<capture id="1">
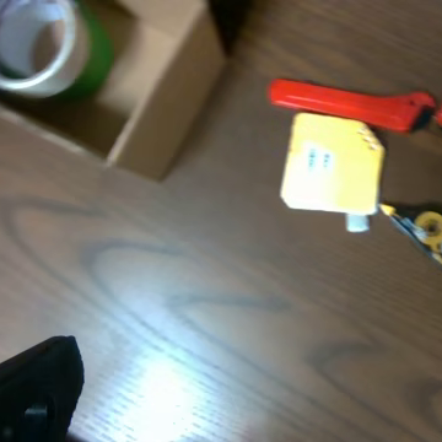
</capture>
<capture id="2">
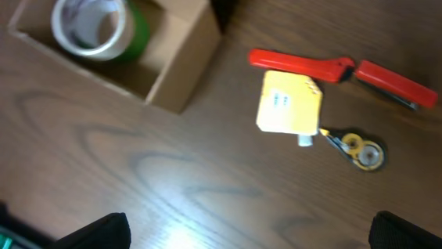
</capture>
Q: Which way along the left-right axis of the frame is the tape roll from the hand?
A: left
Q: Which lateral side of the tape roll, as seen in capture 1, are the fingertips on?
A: right
